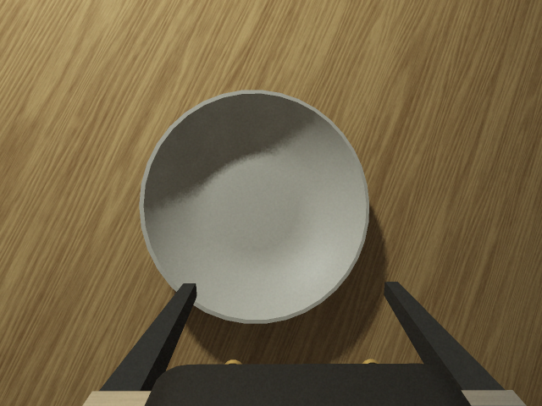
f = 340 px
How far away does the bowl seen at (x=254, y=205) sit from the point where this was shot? 29.9 centimeters
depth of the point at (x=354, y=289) 32.2 centimeters
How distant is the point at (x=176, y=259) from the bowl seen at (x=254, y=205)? 8.0 centimeters
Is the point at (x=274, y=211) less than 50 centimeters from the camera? Yep
